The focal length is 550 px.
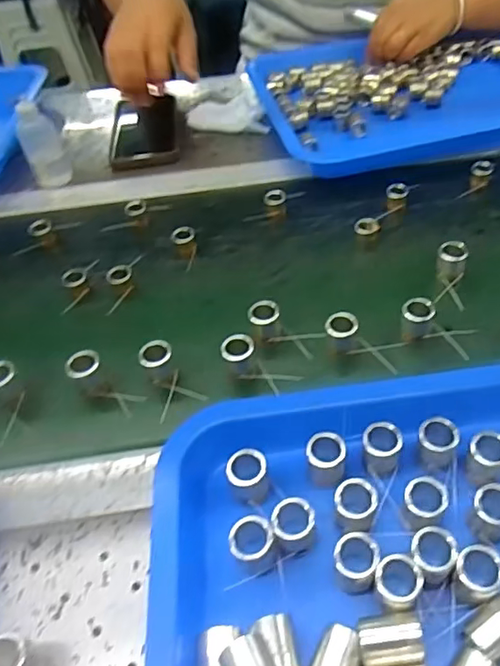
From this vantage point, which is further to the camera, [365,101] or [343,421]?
[365,101]

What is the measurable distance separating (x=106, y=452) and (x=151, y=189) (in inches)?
12.23

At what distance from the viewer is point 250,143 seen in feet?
2.055

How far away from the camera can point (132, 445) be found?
382mm

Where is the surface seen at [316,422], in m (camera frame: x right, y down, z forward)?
(0.042, 0.055, 0.340)

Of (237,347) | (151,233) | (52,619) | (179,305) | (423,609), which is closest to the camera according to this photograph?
(423,609)

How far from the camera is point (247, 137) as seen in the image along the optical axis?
632 millimetres

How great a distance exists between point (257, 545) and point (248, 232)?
0.311 metres

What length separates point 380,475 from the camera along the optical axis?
32.6 centimetres

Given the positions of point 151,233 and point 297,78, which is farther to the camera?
point 297,78

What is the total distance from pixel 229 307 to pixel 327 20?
494mm

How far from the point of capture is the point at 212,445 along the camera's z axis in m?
0.331

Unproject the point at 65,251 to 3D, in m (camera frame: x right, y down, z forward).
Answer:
(-0.171, -0.077, 0.535)

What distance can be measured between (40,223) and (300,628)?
0.420 metres

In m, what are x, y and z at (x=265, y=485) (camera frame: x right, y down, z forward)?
(0.010, 0.092, 0.334)

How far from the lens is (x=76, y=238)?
54.2 centimetres

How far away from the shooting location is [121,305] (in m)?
0.462

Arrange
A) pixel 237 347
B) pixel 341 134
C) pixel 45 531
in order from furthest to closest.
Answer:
pixel 341 134 → pixel 237 347 → pixel 45 531

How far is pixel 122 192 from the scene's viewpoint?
1.908ft

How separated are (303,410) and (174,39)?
418mm

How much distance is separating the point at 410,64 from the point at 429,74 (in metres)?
0.038

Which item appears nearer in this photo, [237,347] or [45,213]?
[237,347]

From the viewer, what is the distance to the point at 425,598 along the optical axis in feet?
0.929
